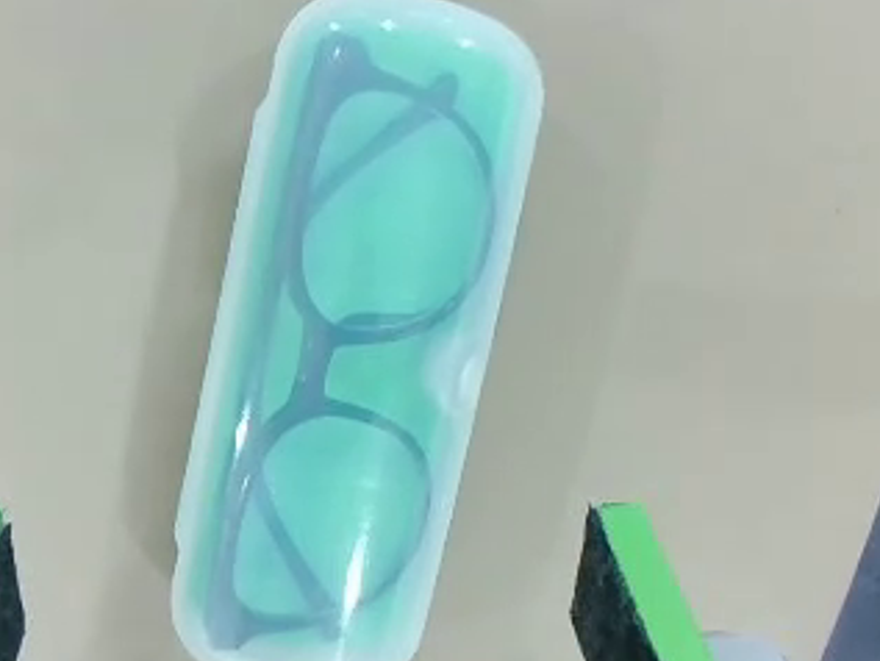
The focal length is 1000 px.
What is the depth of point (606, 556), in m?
0.124
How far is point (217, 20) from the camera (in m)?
0.231
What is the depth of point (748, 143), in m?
0.251
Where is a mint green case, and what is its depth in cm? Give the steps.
Position in the image: (398, 120)
Edges: (216, 316), (482, 372)
Size in the image = √((482 - 216)² + (372 - 316)²) = 272 px
Physical size ≈ 6.2 cm
Depth = focal length · physical size / size in the image = 1000 · 6.2 / 272 = 22.8 cm
